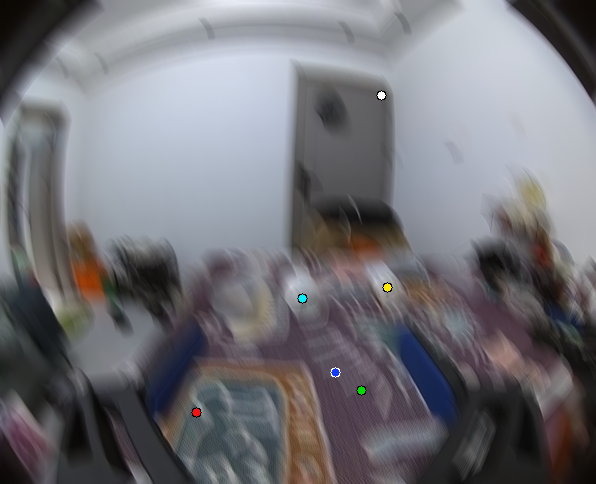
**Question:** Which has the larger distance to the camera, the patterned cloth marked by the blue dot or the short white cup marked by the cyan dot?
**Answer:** the short white cup

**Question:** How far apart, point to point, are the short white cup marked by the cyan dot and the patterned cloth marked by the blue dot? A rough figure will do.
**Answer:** 157mm

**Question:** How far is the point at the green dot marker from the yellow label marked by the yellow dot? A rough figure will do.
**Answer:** 241mm

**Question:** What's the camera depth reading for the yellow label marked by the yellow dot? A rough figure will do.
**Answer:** 443mm

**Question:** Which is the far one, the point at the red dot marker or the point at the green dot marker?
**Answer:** the point at the green dot marker

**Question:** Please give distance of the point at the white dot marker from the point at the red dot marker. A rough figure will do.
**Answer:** 2314mm

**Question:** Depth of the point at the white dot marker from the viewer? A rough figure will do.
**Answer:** 1583mm

